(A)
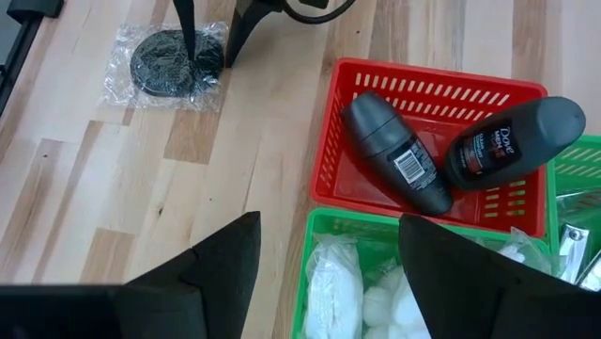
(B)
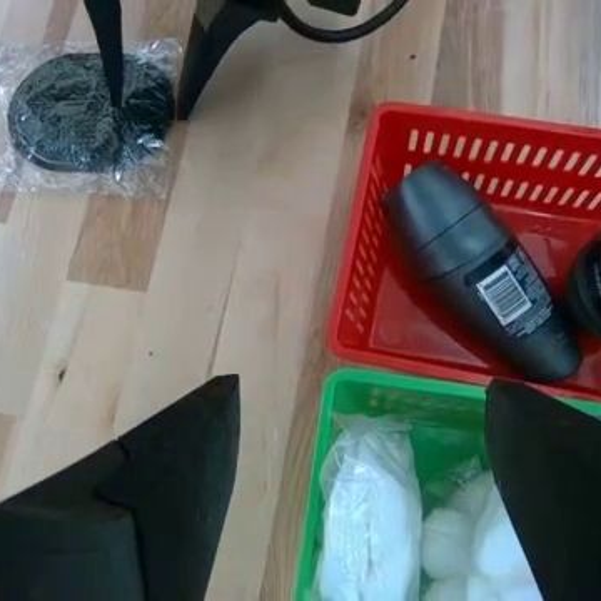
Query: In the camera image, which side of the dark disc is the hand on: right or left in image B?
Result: right
